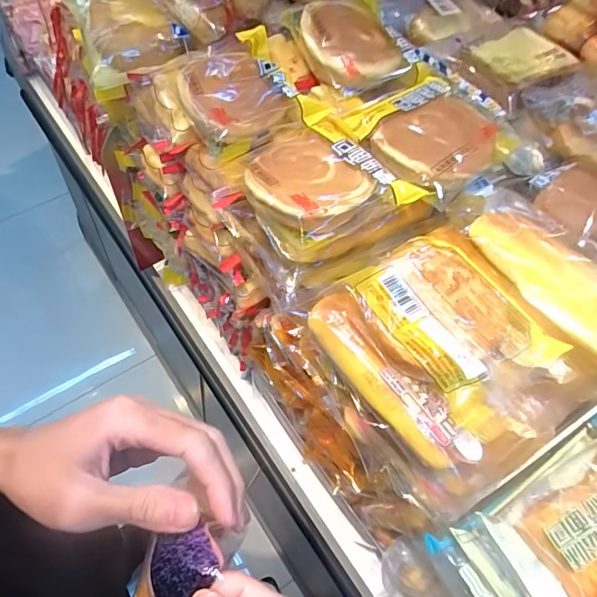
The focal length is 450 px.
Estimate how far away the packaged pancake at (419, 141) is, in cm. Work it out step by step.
Endpoints: (388, 170), (503, 112)
Real size ~ 11.2 cm
Size in pixels = sqrt((503 - 388)**2 + (170 - 112)**2) = 129 px
Depth = focal length * real size / size in pixels = 450 * 11.2 / 129 = 39.1 cm
